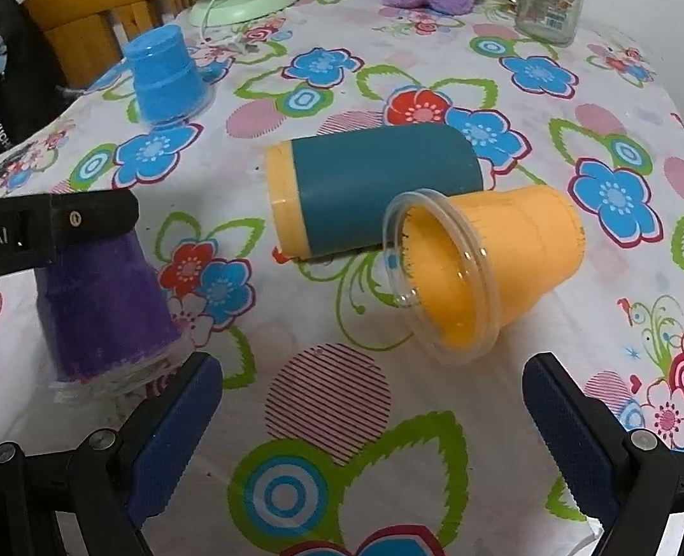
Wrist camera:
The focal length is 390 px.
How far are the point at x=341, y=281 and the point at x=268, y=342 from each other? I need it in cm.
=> 5.2
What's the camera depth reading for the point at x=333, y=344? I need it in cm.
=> 19.5
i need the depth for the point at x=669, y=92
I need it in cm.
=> 42.9
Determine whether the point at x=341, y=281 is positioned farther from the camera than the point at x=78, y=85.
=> no
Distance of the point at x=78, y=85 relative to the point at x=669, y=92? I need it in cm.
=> 133.0
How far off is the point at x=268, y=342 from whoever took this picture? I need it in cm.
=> 19.8
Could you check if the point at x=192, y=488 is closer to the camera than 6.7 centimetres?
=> no
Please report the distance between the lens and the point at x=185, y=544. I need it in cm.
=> 14.4
